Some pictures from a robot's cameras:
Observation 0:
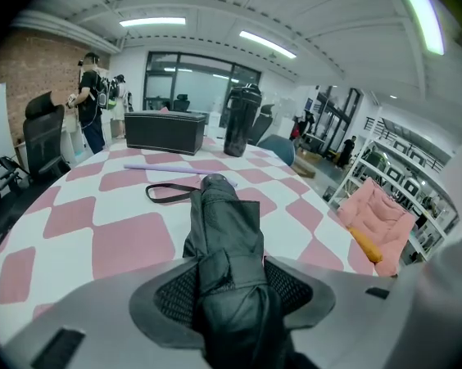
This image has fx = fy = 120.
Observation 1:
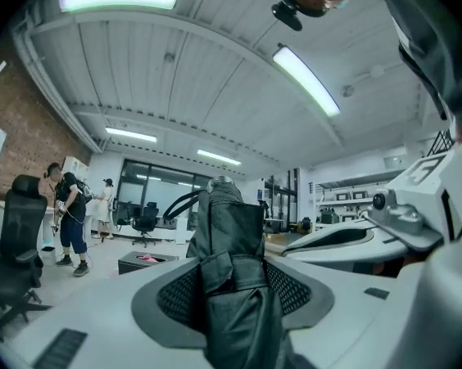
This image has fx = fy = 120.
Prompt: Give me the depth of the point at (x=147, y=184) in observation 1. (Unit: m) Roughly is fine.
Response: 4.0 meters

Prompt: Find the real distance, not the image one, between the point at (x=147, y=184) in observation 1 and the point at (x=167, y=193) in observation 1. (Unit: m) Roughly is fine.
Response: 0.8 meters

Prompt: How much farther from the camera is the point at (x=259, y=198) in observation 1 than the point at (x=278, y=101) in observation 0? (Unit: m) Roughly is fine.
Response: 2.4 meters

